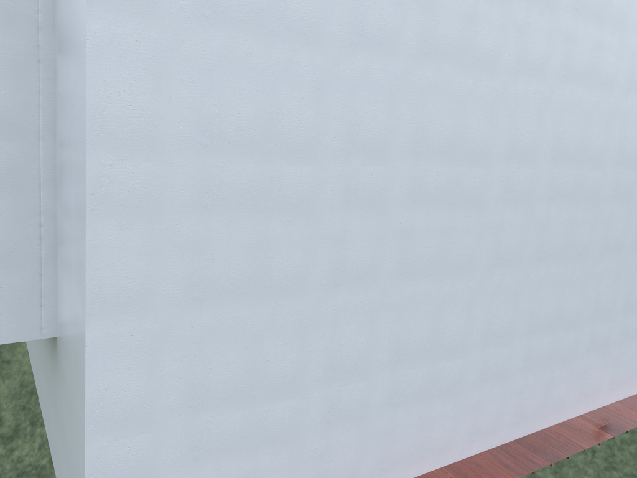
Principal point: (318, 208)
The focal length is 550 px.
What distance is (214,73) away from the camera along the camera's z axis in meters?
1.81

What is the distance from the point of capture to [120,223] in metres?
1.73

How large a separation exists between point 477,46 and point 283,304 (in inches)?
54.5

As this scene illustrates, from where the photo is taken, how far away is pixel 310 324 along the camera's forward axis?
7.16ft

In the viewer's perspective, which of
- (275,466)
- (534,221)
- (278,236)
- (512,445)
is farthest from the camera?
(512,445)

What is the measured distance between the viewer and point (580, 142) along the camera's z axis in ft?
9.56

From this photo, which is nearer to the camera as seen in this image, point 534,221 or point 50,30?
point 50,30

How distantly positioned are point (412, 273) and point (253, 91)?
1085mm

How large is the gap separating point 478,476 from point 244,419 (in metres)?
1.34

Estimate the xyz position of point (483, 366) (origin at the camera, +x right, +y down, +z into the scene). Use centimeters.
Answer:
(84, 80, 281)

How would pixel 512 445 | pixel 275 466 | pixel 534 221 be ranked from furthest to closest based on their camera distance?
1. pixel 512 445
2. pixel 534 221
3. pixel 275 466

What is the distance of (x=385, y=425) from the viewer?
8.23ft

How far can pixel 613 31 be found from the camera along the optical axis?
2894 millimetres

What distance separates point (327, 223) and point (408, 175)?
43 cm

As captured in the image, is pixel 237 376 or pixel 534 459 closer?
pixel 237 376

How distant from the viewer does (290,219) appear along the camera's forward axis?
2.05 m

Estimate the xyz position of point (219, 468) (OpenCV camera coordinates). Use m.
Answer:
(-0.37, 0.98, 2.08)

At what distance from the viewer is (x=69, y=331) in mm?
2035

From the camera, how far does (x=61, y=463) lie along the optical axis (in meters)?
2.32

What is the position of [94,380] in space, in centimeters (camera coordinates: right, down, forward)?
(-72, 55, 177)

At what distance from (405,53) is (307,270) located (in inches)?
37.3

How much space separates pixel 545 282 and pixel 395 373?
105 cm

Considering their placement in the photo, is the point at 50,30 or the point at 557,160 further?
the point at 557,160
